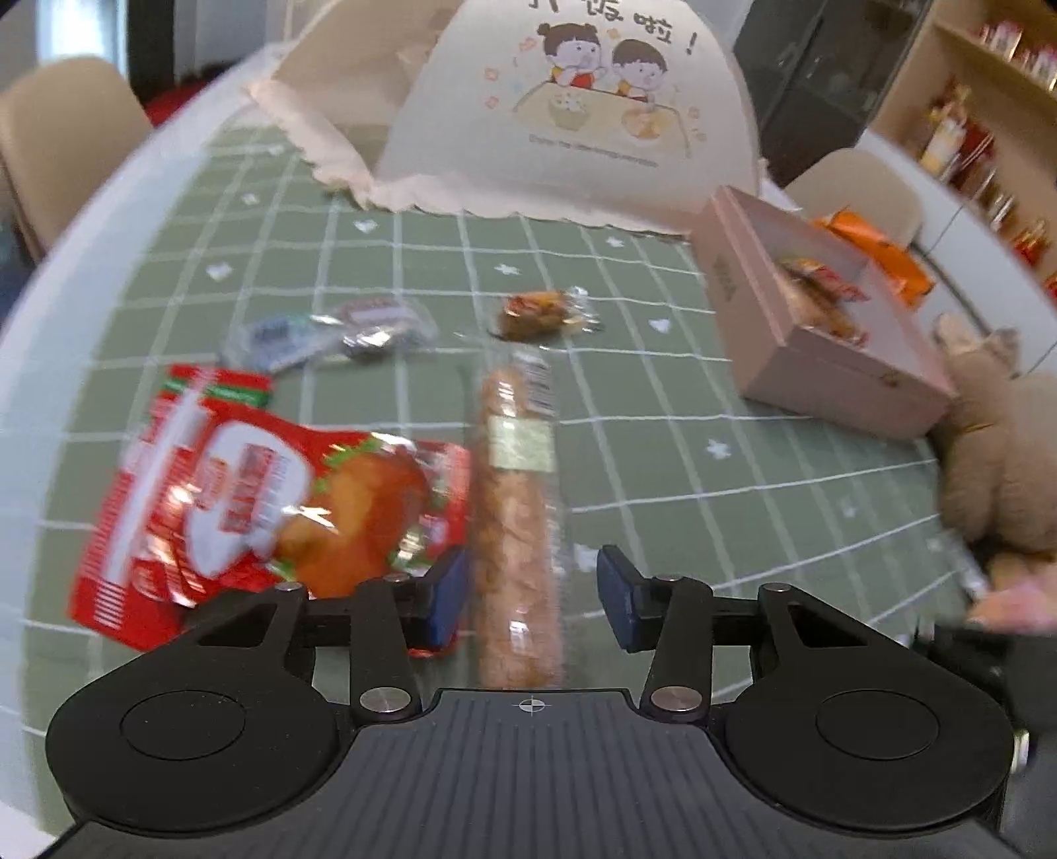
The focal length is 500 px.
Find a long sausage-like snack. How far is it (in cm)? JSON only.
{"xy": [515, 567], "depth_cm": 17.0}
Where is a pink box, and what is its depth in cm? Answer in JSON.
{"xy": [890, 389], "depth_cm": 28.0}
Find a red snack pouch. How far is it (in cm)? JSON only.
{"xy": [119, 600], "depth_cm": 13.6}
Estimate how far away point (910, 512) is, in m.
0.28
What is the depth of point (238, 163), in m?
0.33
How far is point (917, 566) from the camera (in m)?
0.26
